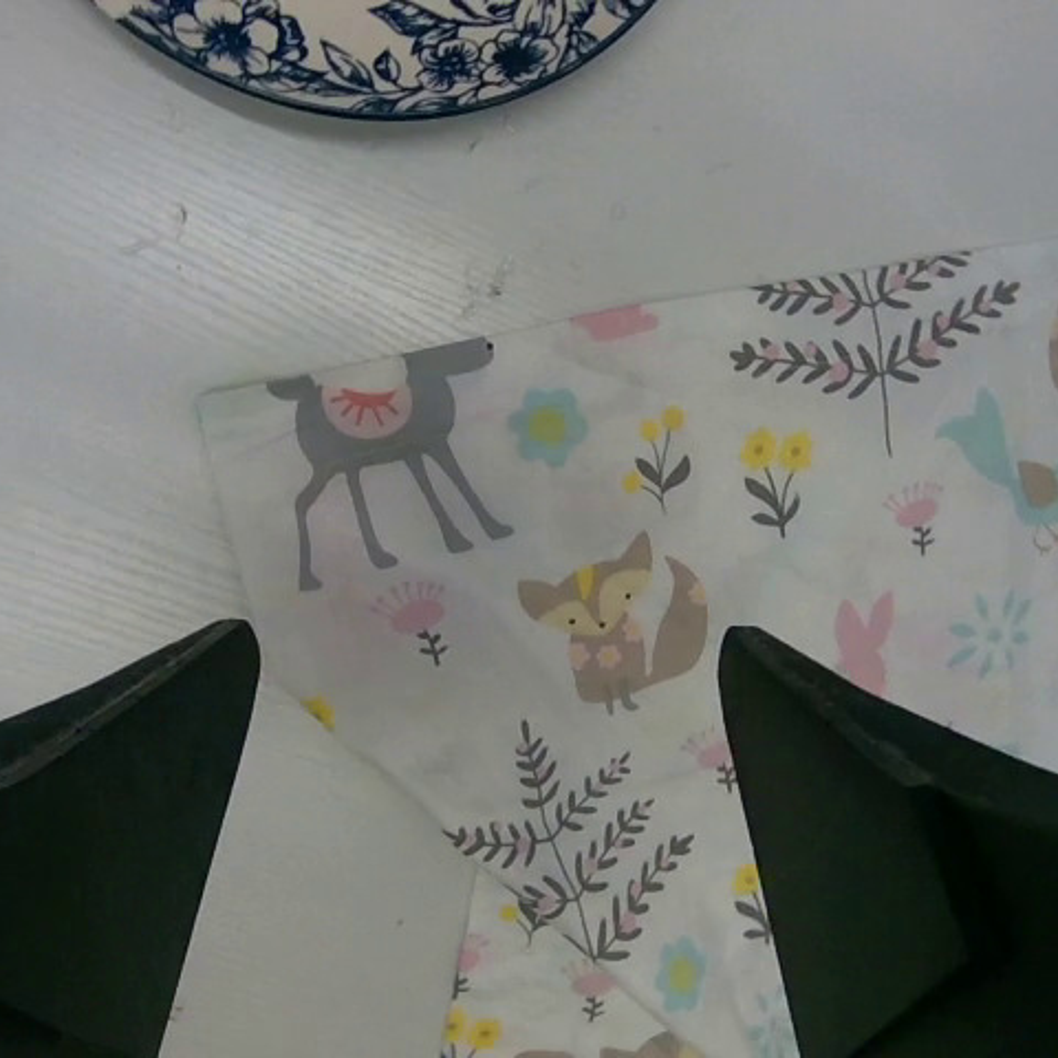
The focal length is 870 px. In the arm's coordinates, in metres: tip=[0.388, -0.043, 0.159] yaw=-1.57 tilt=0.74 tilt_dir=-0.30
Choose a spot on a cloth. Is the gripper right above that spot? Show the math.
Cloth: at (942, 472)
Spot straight below the gripper: (393, 520)
Offset right in the image ≈ 0.203 m
Offset up in the image ≈ 0.012 m
Image right, in the arm's axes = (cos(yaw), sin(yaw)) = (cos(-1.57), sin(-1.57)) = (0.001, -1.000)
Image up, in the arm's axes = (-sin(yaw), cos(yaw)) = (1.000, 0.001)
Move = offset right · image right + offset up · image up = 0.203 · (0.001, -1.000) + 0.012 · (1.000, 0.001) = (0.012, -0.203) m
New position = tip + move = (0.388, -0.043) + (0.012, -0.203) = (0.400, -0.246) m
Length of the move = √(0.012² + (-0.203)²) = 0.203 m
Lined up (within 0.02 m)? 0.203 ≥ 0.02, so no
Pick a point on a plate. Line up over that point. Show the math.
Plate: at (393, 60)
Spot straight below the gripper: (393, 520)
Offset right in the image ≈ 0.000 m
Offset up in the image ≈ 0.133 m
Image right, in the arm's axes = (cos(yaw), sin(yaw)) = (cos(-1.57), sin(-1.57)) = (0.001, -1.000)
Image up, in the arm's axes = (-sin(yaw), cos(yaw)) = (1.000, 0.001)
Move = offset right · image right + offset up · image up = 0.000 · (0.001, -1.000) + 0.133 · (1.000, 0.001) = (0.133, 0.000) m
New position = tip + move = (0.388, -0.043) + (0.133, 0.000) = (0.521, -0.043) m
Length of the move = √(0.133² + 0.000²) = 0.133 m
Lined up before moving (within 0.02 m)? 0.133 ≥ 0.02, so no
